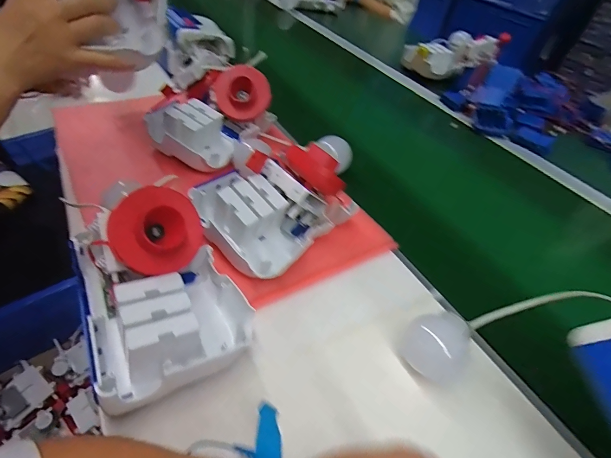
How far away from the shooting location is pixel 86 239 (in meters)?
0.333

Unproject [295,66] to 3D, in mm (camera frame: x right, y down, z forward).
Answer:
(-47, -671, 1414)

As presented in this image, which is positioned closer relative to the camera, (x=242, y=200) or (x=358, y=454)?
(x=358, y=454)

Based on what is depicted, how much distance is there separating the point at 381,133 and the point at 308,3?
1.919ft

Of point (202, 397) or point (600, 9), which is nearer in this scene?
point (202, 397)

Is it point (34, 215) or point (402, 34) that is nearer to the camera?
point (34, 215)

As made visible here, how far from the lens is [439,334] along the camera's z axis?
372mm

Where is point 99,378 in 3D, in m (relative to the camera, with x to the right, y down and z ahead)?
(-0.157, 0.113, 0.245)

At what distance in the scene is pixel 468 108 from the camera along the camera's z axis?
2.587ft

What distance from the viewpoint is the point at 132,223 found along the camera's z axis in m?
0.303

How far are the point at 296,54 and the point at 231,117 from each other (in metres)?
0.960

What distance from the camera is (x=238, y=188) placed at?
40.5cm

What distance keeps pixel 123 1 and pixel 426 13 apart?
195.5 centimetres

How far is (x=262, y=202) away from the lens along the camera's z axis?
40.6cm

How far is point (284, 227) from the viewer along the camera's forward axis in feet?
1.425

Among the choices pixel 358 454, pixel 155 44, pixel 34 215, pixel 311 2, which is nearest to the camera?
pixel 358 454

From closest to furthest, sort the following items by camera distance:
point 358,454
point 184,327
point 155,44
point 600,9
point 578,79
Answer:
point 358,454 < point 184,327 < point 155,44 < point 600,9 < point 578,79

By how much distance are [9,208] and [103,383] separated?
18.12 inches

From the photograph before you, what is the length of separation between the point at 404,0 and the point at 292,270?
140.1cm

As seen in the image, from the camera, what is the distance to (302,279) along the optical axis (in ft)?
1.376

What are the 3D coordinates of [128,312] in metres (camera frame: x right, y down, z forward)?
(-0.152, 0.071, 0.279)

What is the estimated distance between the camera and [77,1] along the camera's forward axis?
300 mm

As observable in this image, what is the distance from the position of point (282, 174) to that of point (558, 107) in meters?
0.767
